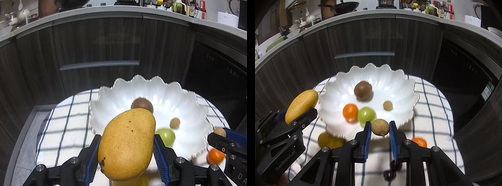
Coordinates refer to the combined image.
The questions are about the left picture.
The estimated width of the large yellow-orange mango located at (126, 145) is 4.5 centimeters.
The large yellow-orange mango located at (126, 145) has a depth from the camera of 9.0 centimeters.
